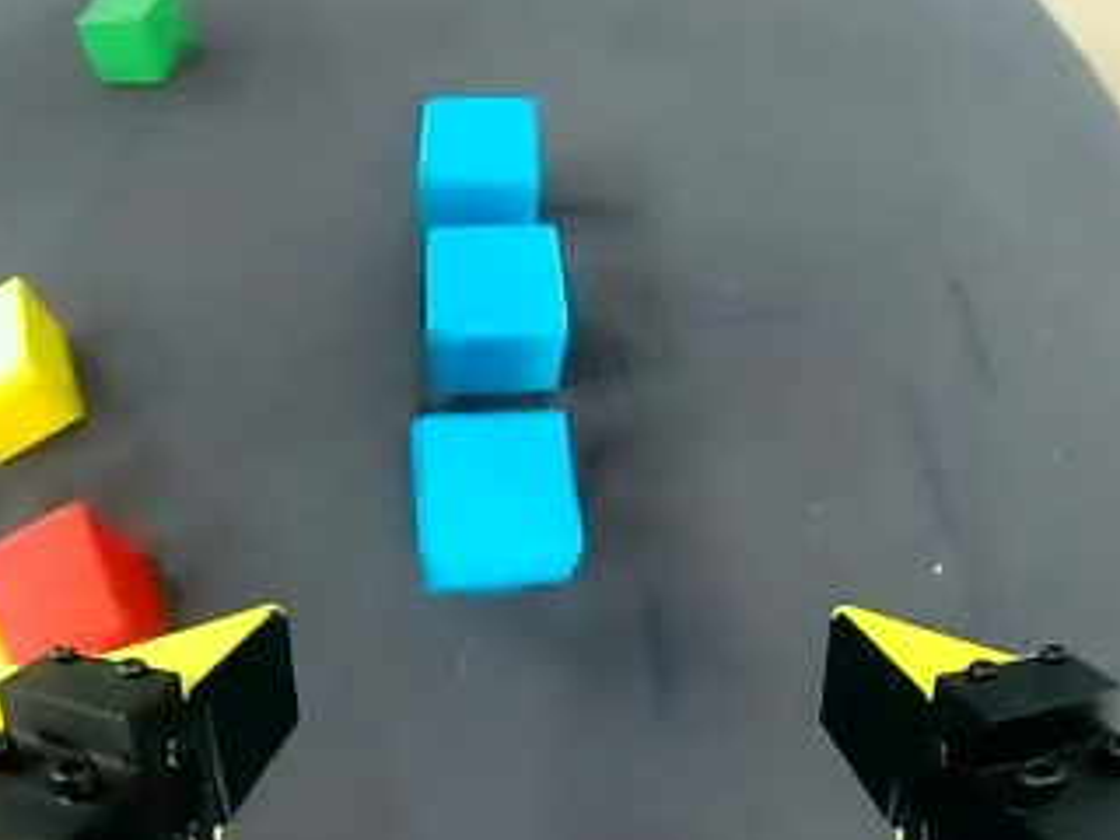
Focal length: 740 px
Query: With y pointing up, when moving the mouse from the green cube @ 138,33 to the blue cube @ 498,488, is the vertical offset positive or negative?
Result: Negative.
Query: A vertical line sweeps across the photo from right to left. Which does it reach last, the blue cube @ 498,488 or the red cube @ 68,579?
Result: The red cube.
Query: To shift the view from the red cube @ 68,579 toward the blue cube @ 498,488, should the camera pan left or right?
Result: Right.
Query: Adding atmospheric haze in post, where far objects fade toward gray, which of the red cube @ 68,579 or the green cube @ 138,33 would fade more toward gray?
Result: The green cube.
